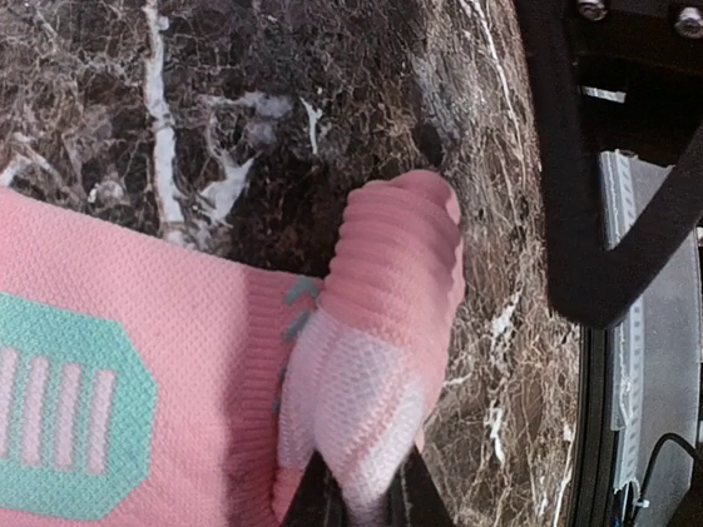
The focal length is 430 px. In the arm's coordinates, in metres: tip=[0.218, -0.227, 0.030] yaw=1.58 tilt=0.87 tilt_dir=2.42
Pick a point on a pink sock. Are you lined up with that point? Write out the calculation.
Pink sock: at (369, 361)
Spot straight below the gripper: (317, 436)
Gap right in the image ≈ -0.011 m (measured parallel to the ground, though from here the point appears right of the landing spot)
Gap up in the image ≈ 0.025 m
Image right, in the arm's axes = (cos(yaw), sin(yaw)) = (cos(1.58), sin(1.58)) = (-0.009, 1.000)
Image up, in the arm's axes = (-sin(yaw), cos(yaw)) = (-1.000, -0.009)
Move = gap right * image right + gap up * image up = -0.011 * (-0.009, 1.000) + 0.025 * (-1.000, -0.009) = (-0.025, -0.011) m
Target = tip + move = (0.218, -0.227) + (-0.025, -0.011) = (0.193, -0.238) m
Distance to move = sqrt((-0.025)^2 + (-0.011)^2) = 0.027 m
Lined up (within 0.02 m)? 0.027 >= 0.02, so no
